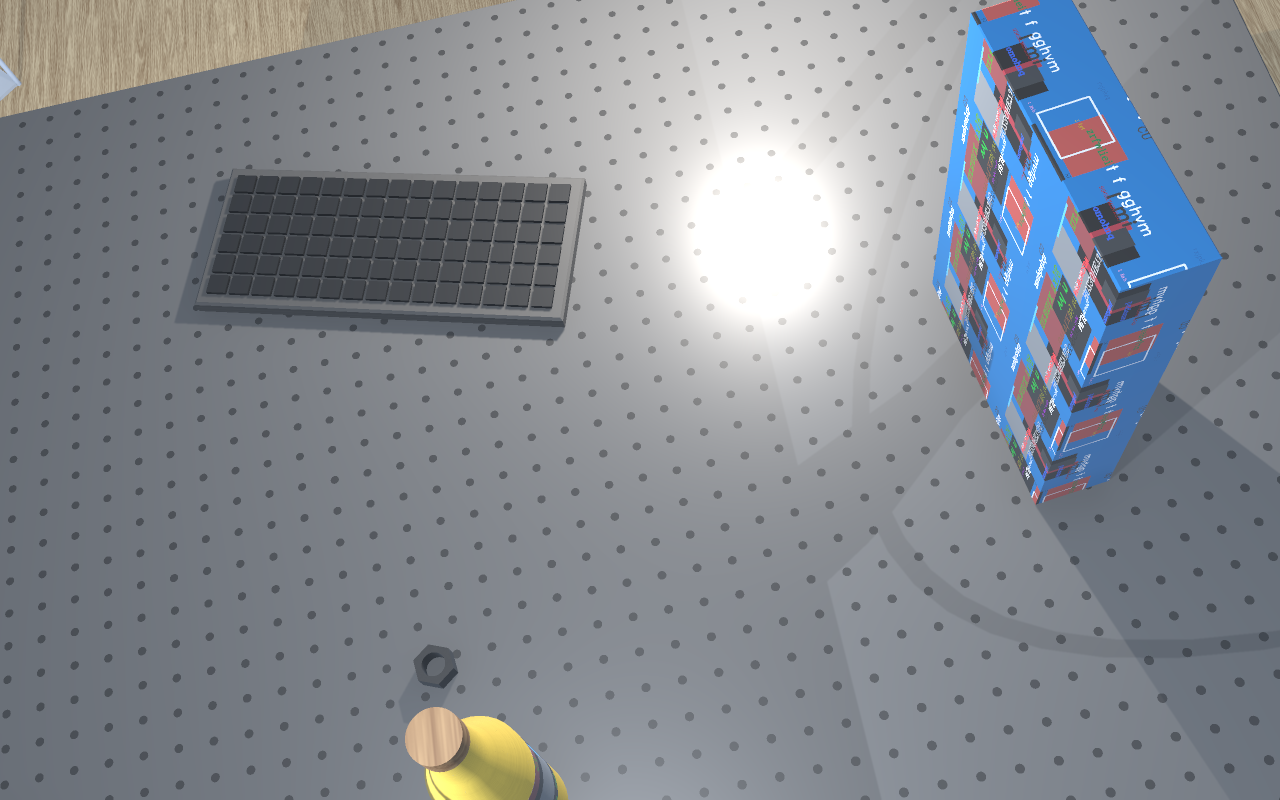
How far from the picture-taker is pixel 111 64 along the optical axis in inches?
93.64

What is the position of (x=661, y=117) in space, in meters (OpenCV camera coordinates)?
(0.018, -0.233, 1.123)

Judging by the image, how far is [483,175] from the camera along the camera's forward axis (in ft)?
3.626

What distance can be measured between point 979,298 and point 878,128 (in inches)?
9.17

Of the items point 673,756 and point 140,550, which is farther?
point 140,550

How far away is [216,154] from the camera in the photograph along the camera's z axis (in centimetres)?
116.4

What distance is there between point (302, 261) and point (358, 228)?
5.2 cm

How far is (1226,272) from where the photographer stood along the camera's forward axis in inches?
39.45

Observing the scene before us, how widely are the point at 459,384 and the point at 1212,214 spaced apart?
58.2 cm

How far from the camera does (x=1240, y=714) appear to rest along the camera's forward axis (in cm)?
87.1

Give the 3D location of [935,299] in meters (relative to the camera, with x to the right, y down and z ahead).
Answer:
(0.222, -0.075, 1.022)

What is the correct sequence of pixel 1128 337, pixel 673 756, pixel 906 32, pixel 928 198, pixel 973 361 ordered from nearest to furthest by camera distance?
pixel 1128 337 → pixel 673 756 → pixel 973 361 → pixel 928 198 → pixel 906 32

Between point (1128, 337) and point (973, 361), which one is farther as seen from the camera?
point (973, 361)

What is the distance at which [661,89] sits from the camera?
44.69 inches

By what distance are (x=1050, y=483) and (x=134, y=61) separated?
1.973 metres

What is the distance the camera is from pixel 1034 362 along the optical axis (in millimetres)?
844

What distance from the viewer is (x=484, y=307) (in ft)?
3.448
